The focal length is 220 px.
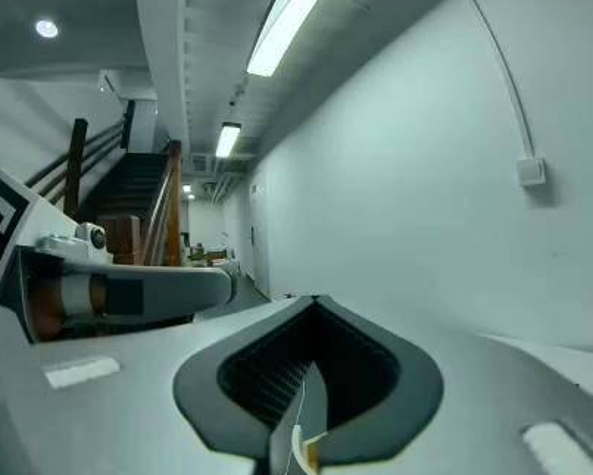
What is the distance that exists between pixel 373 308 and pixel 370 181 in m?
0.753

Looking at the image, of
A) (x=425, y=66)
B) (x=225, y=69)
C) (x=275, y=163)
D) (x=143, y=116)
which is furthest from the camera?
(x=143, y=116)

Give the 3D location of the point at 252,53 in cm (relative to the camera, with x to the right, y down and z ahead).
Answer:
(-28.4, -104.5, 100.9)

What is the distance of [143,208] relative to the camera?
294.6cm

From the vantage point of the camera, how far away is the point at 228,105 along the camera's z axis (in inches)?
85.28

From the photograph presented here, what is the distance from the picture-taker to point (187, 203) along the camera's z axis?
4.621m

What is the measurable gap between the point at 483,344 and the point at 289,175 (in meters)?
2.064

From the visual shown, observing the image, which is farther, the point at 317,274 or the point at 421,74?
the point at 317,274

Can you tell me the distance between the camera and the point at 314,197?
71.51 inches

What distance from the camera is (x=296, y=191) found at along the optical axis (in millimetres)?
2113

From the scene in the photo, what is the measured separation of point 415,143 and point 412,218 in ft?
1.160

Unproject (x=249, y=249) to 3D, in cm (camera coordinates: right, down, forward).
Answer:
(-86.9, 22.7, 415.5)

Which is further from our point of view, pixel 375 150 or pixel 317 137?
pixel 317 137

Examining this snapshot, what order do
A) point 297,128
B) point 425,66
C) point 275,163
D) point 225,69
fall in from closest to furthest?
point 425,66
point 225,69
point 297,128
point 275,163

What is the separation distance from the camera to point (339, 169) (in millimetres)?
1445

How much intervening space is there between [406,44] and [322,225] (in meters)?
1.330

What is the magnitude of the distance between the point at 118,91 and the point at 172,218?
10.521 feet

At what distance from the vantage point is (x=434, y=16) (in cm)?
57.2

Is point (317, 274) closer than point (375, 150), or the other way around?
point (375, 150)

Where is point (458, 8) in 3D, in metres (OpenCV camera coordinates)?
(0.666, -0.918, 0.466)

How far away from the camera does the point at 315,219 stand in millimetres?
1826

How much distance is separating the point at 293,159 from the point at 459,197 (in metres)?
1.680

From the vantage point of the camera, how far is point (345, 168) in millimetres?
1386
